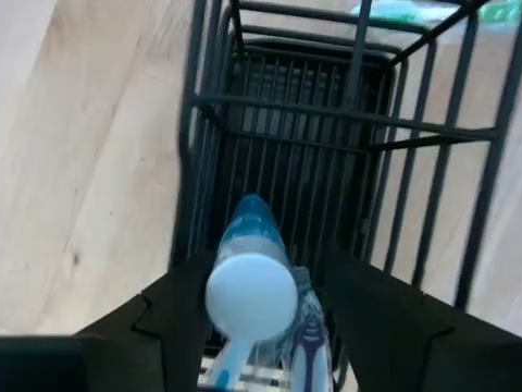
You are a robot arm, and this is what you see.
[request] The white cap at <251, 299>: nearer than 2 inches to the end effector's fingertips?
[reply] Yes
